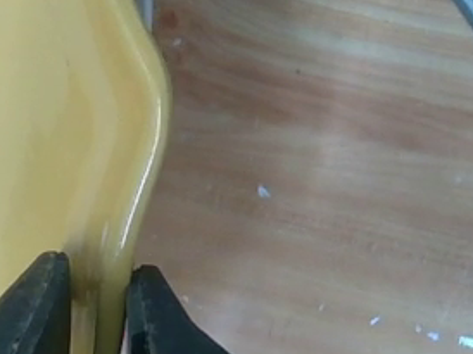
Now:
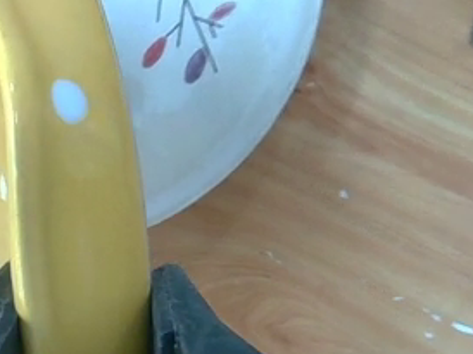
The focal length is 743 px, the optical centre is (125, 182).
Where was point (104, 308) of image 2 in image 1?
moved
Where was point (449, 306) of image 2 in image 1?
[447, 316]
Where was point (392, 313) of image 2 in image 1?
[372, 342]
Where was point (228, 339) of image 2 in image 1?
on the gripper
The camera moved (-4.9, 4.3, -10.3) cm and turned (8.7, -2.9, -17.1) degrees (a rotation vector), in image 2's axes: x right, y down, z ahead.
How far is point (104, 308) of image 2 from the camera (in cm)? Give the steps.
Same point in image 1: it moved, so can't triangulate
Depth by eye: about 12.2 cm
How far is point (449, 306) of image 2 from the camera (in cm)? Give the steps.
Same point in image 1: (447, 316)
Lens distortion: small
With the camera's turn undone = (447, 316) rotated by (-8.7, 2.9, 17.1) degrees = (434, 543)
Shift in y = 543 - 306 = 237 px
Pixels from centre = 543 - 182 = 361 px
Depth = (focal length * move down - pixels from centre * move ahead) / shift = (743 * 4.3 - 361 * (-10.3)) / 237 = (3194.9 - (-3718.3)) / 237 = 6913.2 / 237 = 29.2 cm
